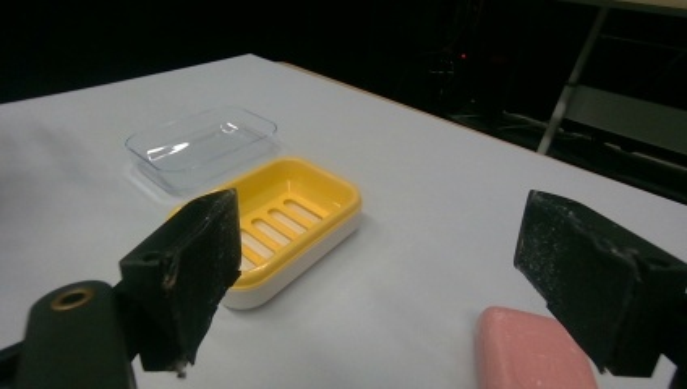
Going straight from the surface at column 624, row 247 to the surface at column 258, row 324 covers 20.1 centimetres.
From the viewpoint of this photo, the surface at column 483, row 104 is 189.0 centimetres away.
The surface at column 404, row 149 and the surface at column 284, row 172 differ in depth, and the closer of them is the surface at column 284, row 172.
